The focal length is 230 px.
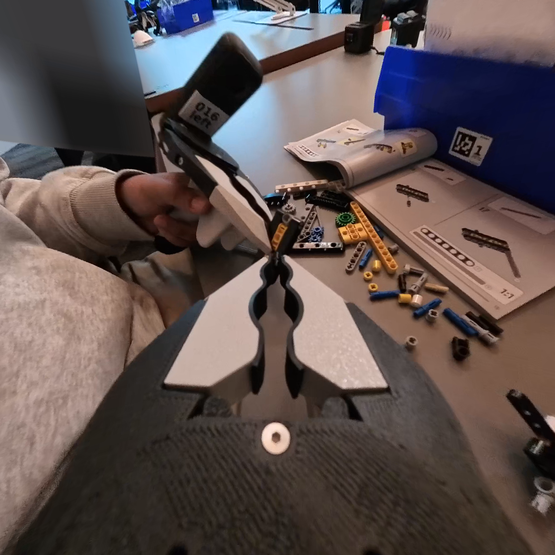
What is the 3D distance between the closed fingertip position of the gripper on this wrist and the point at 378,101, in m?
0.327

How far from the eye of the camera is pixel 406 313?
18.9cm

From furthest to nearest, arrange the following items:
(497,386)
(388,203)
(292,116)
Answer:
(292,116) → (388,203) → (497,386)

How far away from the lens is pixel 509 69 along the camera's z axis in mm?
193

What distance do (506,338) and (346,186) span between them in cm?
20.1

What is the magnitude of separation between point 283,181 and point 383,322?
23.8 cm

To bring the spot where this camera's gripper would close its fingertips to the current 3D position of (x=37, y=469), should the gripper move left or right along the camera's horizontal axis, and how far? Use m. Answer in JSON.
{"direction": "left", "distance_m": 0.125}

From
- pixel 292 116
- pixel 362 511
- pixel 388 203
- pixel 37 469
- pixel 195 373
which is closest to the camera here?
pixel 362 511

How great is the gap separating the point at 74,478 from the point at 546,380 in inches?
9.27

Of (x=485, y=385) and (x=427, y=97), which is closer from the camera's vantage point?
(x=485, y=385)

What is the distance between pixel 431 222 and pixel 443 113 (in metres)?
0.134

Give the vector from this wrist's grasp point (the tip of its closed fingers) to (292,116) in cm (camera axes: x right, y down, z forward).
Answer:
(3.0, -30.3, 30.5)

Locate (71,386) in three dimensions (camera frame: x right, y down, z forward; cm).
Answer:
(-13.0, 6.9, 14.8)

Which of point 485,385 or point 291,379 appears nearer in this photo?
point 291,379

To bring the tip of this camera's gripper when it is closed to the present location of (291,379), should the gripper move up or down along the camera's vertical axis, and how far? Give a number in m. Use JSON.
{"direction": "down", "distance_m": 0.049}

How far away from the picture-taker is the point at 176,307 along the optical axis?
0.844 ft

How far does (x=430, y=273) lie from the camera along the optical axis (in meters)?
0.207

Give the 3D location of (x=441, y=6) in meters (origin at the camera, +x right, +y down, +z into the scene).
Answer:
(0.153, -0.252, 0.217)

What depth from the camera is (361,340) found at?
78 millimetres

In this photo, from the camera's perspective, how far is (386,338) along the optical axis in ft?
0.258

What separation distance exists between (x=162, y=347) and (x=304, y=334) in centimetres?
4.6

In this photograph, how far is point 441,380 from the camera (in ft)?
0.519

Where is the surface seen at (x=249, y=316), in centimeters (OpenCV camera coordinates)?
(-1.0, 1.5, 8.7)

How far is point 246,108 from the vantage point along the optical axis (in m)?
0.530

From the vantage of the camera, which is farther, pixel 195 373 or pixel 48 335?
pixel 48 335

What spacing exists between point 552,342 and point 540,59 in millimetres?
212

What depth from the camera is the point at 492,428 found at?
0.139m
